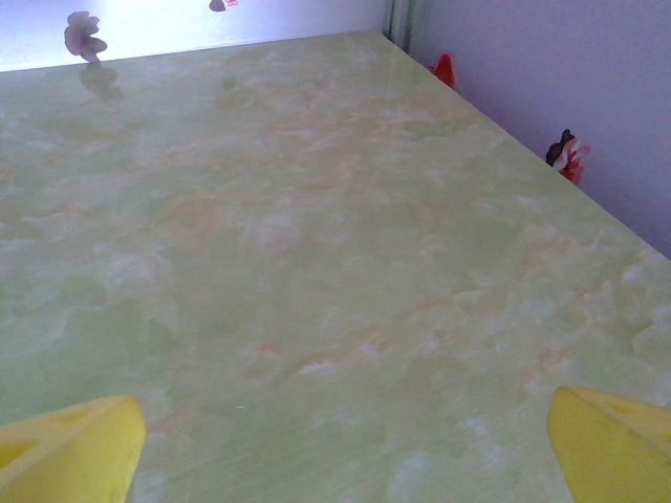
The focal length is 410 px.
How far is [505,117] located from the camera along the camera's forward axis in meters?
0.366

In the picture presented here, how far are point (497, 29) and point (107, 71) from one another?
0.345m

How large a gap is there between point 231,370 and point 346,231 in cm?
10.1

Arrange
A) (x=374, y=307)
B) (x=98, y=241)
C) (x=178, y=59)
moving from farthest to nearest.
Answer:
(x=178, y=59) → (x=98, y=241) → (x=374, y=307)

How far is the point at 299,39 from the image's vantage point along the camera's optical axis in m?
0.431

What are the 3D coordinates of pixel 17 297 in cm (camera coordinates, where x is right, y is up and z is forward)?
(-15.4, -2.1, 19.3)

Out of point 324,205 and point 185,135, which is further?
point 185,135

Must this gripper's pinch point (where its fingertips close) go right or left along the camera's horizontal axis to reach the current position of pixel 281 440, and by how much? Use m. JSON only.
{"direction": "left", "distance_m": 0.023}

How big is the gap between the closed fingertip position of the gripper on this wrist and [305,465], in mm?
71

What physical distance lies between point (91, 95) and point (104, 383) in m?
0.267

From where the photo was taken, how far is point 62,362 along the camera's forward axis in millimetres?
172

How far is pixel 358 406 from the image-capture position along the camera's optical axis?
16.4 cm

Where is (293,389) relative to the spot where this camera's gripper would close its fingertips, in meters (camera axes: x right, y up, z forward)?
(-0.020, -0.020, 0.075)

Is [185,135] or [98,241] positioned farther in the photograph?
[185,135]

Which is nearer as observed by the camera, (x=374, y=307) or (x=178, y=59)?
(x=374, y=307)

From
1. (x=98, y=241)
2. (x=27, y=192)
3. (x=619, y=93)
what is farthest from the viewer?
(x=619, y=93)

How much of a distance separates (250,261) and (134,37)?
11.69 inches

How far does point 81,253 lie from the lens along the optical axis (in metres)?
0.214

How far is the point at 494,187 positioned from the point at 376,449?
0.186 meters

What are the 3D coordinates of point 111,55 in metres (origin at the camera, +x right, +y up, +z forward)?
(-0.212, 0.185, 0.378)

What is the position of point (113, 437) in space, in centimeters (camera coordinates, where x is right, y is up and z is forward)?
(-4.7, -3.8, 8.4)

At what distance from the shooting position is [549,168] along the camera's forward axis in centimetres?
28.6

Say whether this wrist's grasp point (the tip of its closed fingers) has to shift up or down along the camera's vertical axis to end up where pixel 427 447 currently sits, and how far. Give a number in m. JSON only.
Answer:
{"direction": "down", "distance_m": 0.038}

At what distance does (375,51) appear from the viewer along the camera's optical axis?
1.370 feet

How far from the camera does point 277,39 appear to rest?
1.399ft

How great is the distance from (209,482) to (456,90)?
40.7 cm

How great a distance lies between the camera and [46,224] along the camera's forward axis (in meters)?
0.227
